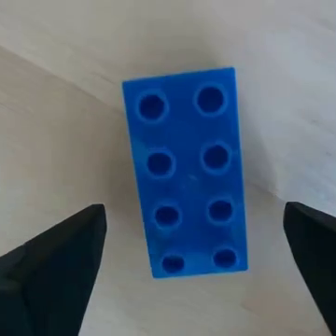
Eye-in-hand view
Taken left-right from the claw, the blue block located at <187, 173> is located 5 mm to the left.
